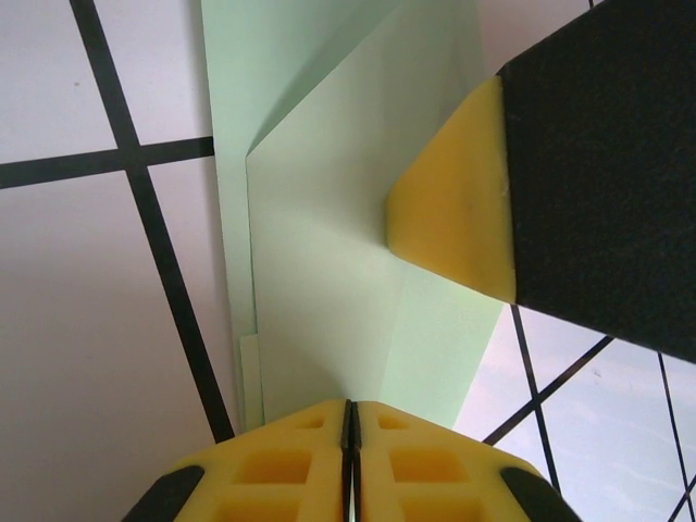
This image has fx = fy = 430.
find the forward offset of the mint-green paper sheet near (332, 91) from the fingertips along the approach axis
around 43 mm
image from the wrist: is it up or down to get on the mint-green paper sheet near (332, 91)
up
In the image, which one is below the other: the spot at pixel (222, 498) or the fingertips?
the spot at pixel (222, 498)
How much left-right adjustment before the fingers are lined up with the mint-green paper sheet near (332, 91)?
left 5 mm
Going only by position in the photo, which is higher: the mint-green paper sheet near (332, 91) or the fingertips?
the mint-green paper sheet near (332, 91)
